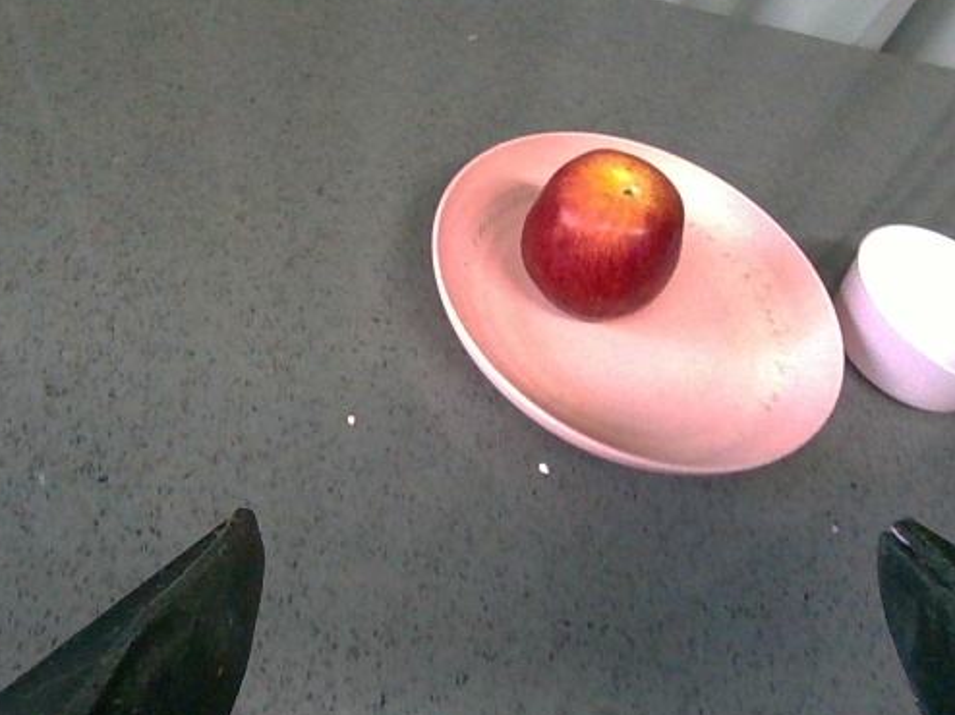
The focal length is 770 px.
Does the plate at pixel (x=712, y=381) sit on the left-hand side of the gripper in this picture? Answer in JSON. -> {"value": false}
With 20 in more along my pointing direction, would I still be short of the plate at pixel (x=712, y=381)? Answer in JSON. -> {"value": false}
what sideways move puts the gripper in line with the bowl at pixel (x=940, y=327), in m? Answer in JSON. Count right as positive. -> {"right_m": 0.258}
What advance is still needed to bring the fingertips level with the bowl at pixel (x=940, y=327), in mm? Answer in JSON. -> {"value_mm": 333}
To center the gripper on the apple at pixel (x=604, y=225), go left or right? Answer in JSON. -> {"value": "right"}
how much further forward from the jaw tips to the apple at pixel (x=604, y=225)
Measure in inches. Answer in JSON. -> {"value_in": 10.0}
